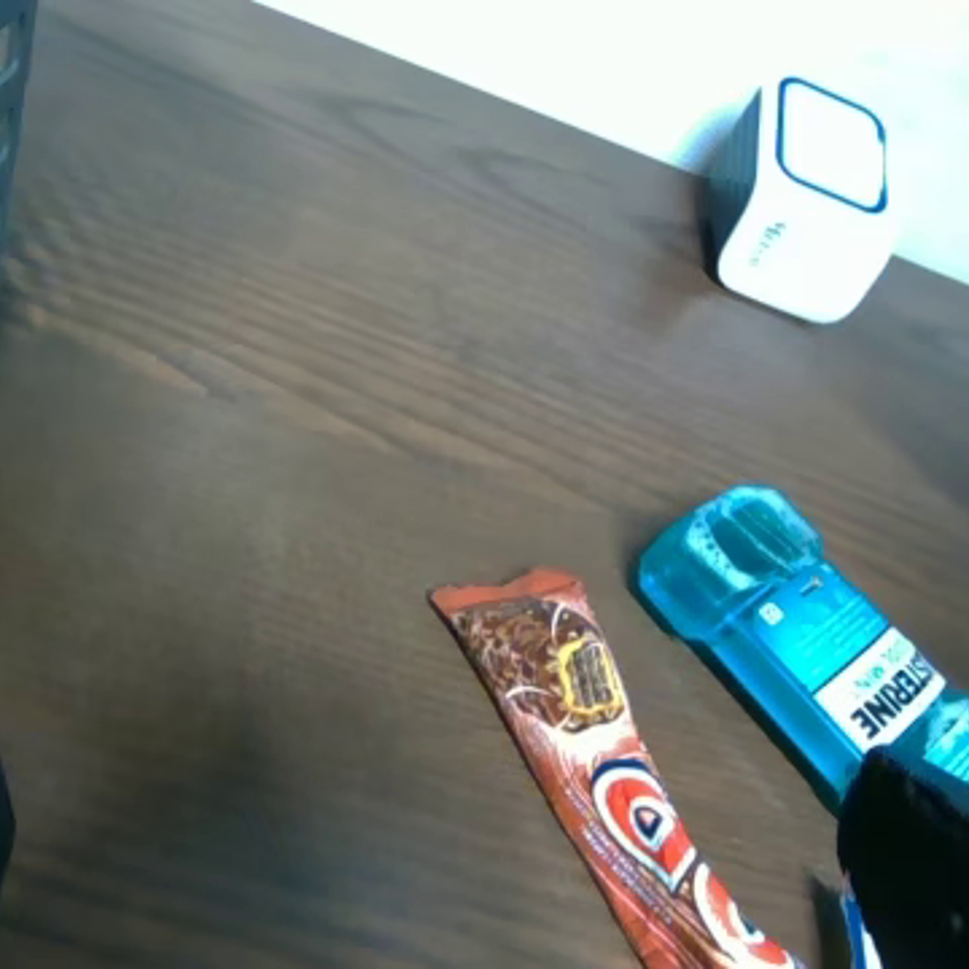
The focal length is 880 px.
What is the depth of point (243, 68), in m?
0.469
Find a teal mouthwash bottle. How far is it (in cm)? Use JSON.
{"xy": [841, 687], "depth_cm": 27.7}
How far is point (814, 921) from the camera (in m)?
0.258
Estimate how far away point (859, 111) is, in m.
0.510
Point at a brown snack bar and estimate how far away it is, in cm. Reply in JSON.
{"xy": [526, 628], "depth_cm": 26.7}
